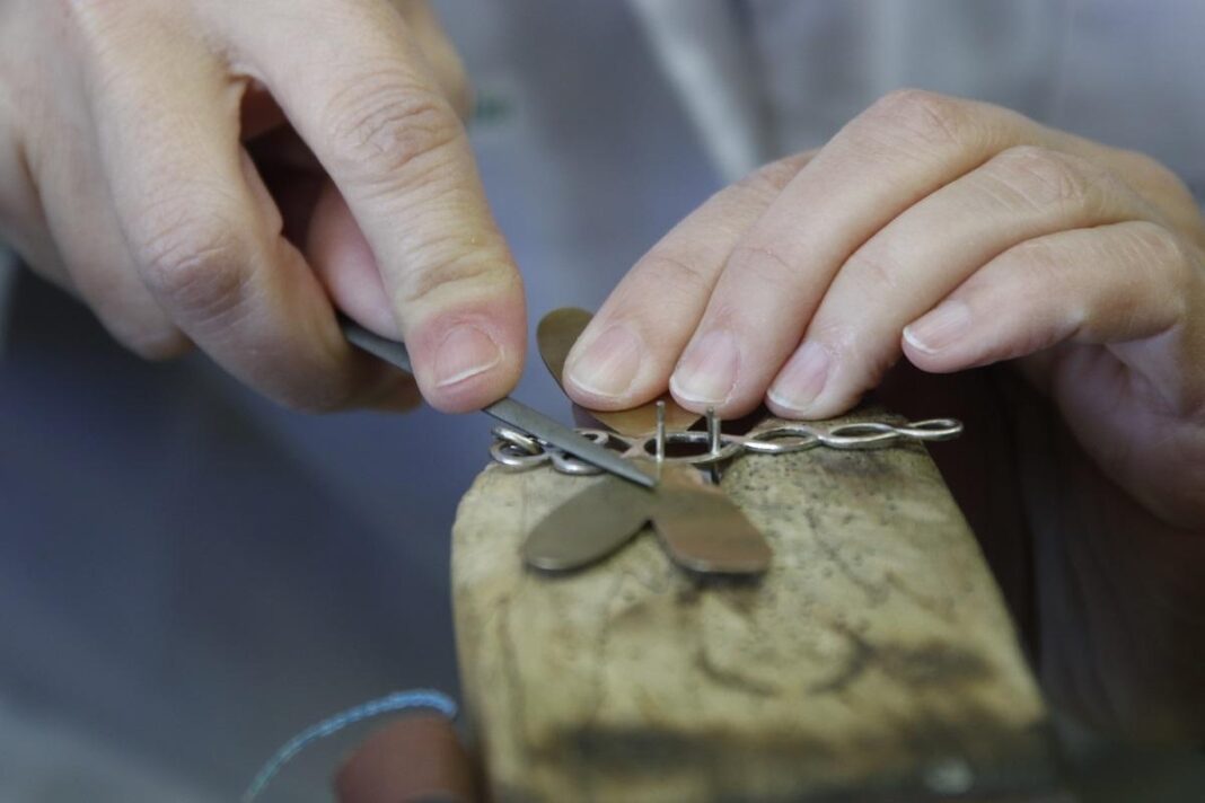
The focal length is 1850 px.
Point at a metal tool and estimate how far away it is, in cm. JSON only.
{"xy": [513, 414], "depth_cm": 33.8}
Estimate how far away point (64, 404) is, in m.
0.449
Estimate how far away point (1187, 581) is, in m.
0.357
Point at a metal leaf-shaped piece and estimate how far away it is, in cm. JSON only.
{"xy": [589, 524], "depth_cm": 28.9}
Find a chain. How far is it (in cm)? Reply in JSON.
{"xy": [717, 443], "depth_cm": 32.3}
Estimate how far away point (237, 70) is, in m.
0.380
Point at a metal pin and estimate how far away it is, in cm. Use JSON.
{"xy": [713, 443], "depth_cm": 32.4}
